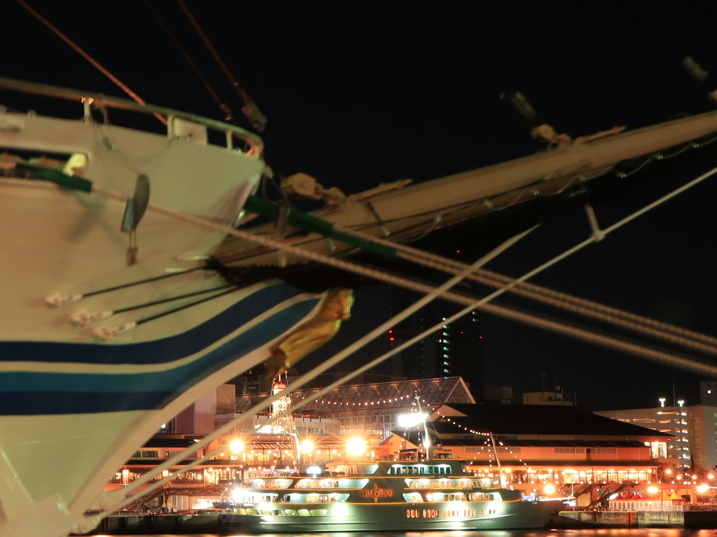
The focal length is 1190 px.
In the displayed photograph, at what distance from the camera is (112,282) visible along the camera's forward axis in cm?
922

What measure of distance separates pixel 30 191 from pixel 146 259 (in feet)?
4.66

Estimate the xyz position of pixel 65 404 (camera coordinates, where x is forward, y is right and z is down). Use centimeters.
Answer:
(925, -233, 108)

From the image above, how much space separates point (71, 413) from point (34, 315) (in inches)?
40.5

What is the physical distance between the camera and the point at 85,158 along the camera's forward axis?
829 cm

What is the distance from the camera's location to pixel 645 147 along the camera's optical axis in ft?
38.7

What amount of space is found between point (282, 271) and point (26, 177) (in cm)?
319

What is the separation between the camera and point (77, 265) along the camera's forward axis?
28.9 ft

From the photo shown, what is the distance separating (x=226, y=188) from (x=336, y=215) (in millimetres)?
1355

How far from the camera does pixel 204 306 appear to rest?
10.5m

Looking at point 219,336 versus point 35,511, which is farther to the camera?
point 219,336

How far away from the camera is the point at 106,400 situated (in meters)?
9.73

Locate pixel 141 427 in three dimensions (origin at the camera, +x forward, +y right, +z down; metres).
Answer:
(10.46, -1.94, 1.42)

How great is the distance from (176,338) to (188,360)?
1.26ft

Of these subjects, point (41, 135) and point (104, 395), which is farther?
point (104, 395)

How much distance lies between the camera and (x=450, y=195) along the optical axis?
1113 cm

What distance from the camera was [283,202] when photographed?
33.3 ft

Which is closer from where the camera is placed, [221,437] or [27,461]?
[27,461]

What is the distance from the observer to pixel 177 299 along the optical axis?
10049mm

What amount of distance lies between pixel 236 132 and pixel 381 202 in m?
1.65

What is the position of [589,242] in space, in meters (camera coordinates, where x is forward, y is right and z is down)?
(11.92, 2.21, -0.25)
